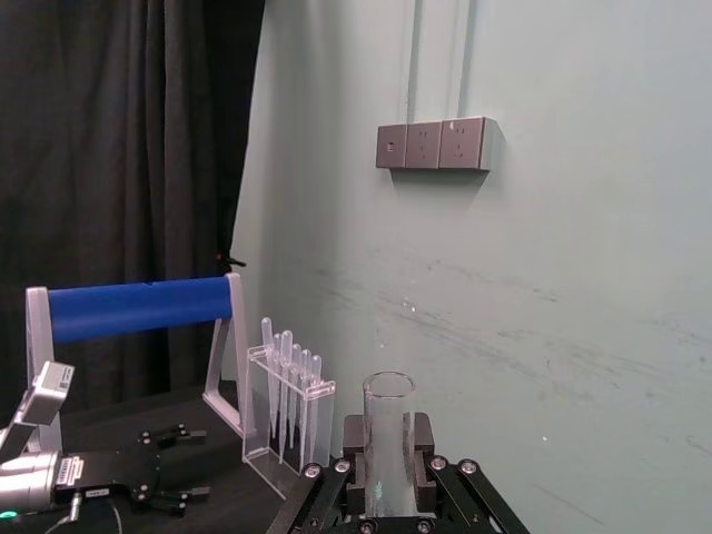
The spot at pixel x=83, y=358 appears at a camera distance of 44.2 inches.
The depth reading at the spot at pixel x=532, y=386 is 28.8 inches.
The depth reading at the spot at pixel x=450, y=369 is 34.0 inches.
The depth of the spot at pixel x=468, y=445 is 33.0 inches.
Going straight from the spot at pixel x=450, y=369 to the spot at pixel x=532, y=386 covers 6.8 inches.
